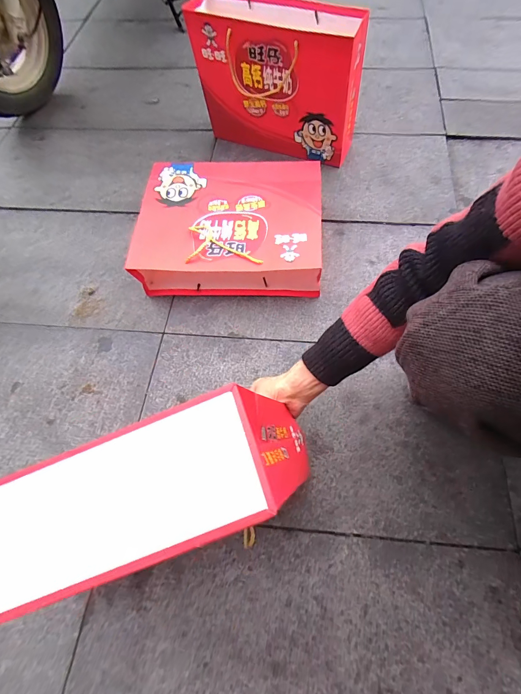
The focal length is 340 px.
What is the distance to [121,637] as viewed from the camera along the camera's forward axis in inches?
19.82

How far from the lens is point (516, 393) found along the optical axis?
19.1cm

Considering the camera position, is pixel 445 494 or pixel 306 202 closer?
pixel 445 494

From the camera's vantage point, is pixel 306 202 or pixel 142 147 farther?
pixel 142 147

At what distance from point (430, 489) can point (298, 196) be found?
56.2 cm

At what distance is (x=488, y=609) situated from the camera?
44.4 centimetres

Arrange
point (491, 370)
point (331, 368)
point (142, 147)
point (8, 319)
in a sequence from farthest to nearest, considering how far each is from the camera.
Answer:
point (142, 147), point (8, 319), point (331, 368), point (491, 370)

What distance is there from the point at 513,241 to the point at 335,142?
2.083 feet

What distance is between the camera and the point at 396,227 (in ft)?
2.290

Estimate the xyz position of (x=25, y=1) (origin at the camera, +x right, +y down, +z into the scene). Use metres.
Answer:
(-0.556, -0.836, 0.804)

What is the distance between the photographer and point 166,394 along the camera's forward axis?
0.621 metres

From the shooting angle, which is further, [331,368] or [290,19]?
[290,19]

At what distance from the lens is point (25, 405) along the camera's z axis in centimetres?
63.8

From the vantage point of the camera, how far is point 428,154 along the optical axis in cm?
74.8

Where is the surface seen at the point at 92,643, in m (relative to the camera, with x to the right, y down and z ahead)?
(-0.217, 0.391, 0.506)

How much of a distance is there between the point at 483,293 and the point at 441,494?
1.364ft

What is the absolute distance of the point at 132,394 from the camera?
62.6 cm

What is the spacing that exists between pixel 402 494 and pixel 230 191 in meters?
0.628

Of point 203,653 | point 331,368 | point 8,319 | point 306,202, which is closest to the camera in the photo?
point 331,368

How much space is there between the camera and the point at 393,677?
439 mm

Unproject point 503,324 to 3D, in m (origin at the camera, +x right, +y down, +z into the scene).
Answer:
(0.150, -0.015, 0.191)

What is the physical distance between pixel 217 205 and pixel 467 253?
0.504 meters

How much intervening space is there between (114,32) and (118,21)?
38 millimetres
